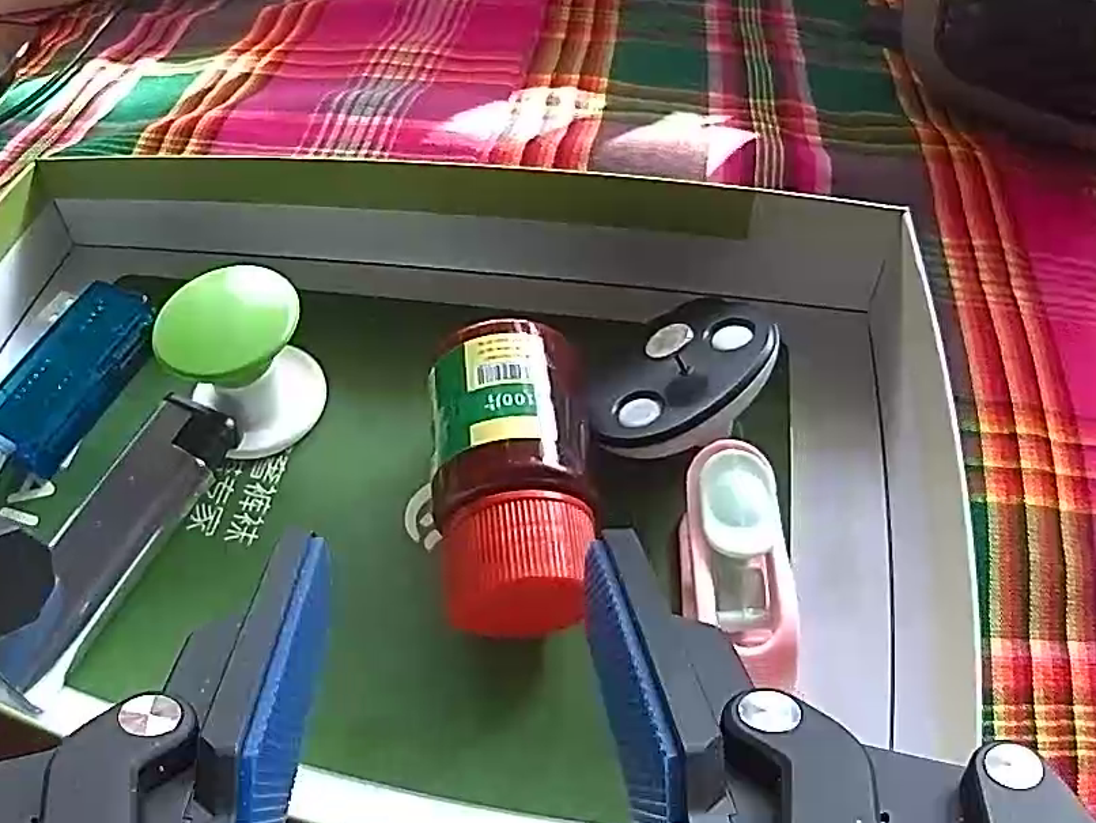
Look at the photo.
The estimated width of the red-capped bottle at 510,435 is 2.8 centimetres.
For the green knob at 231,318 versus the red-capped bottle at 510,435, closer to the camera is the red-capped bottle.
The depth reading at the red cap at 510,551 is 13.7 centimetres.
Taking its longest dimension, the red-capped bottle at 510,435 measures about 6.1 centimetres.
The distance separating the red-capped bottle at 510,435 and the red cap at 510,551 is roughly 2.2 centimetres.
